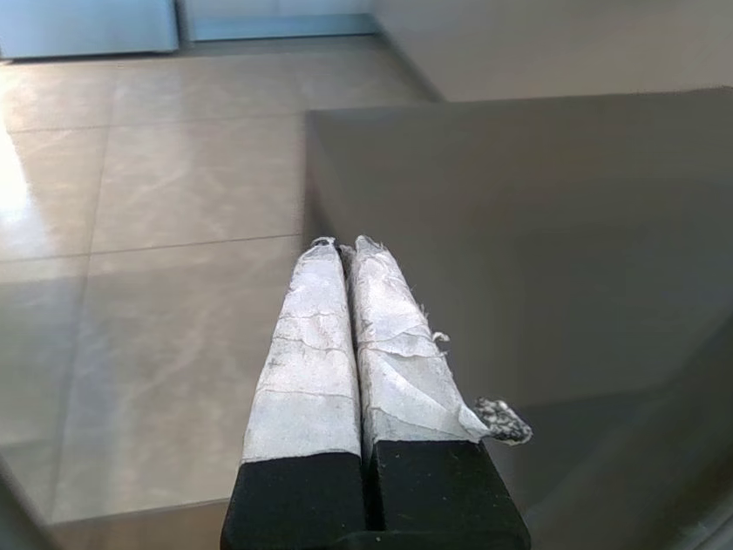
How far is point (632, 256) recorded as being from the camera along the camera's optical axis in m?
0.36

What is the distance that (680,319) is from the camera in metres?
0.33

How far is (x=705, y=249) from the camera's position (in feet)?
1.21

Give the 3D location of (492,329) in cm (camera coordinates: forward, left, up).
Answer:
(30.2, -6.4, -2.8)

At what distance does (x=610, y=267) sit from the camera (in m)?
0.35

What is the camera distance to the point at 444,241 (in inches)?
13.76

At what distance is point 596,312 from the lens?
1.083 ft

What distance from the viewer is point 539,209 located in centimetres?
38.6

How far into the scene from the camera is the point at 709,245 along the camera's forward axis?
14.68 inches

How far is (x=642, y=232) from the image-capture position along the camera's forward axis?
377mm
